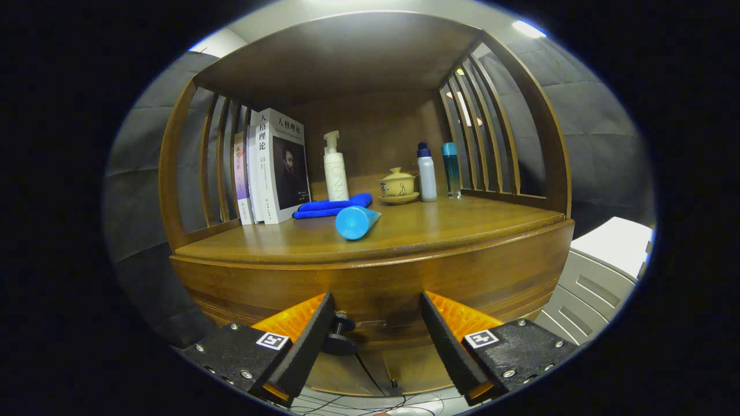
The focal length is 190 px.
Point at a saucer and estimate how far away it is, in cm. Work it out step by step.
Location: (391, 200)
Endpoints: (380, 200), (417, 196)
Apparent size = sqrt((417 - 380)^2 + (200 - 196)^2) = 37 px
Physical size: about 7.5 cm
Depth = focal length * physical size / apparent size = 190 * 7.5 / 37 = 38.5 cm
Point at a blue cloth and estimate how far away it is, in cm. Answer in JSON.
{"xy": [317, 208], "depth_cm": 34.1}
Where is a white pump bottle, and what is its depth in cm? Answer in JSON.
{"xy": [335, 174], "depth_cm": 37.5}
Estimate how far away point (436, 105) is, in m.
0.422
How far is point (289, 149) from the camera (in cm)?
36.3
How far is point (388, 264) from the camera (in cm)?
13.6
